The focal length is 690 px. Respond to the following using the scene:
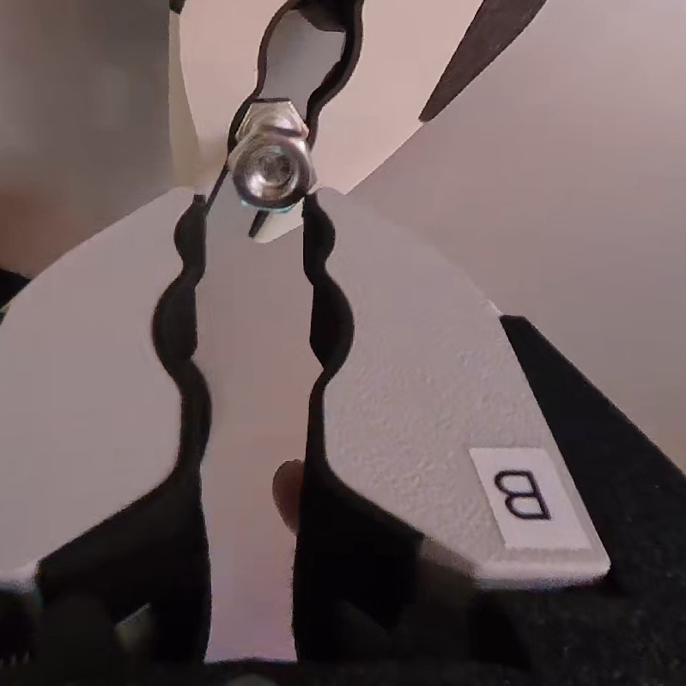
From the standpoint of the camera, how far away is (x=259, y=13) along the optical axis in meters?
0.154

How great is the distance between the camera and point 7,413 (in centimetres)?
7.7

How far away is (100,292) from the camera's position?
0.095m

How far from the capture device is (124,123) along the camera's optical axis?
0.839ft

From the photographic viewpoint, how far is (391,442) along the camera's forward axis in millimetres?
80

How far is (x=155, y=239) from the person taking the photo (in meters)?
0.106

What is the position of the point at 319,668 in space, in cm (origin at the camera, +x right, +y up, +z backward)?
(-0.3, -2.4, -5.8)

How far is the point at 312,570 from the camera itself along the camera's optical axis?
0.344 metres

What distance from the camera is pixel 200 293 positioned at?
28.9 cm

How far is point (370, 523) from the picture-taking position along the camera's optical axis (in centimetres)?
7.2
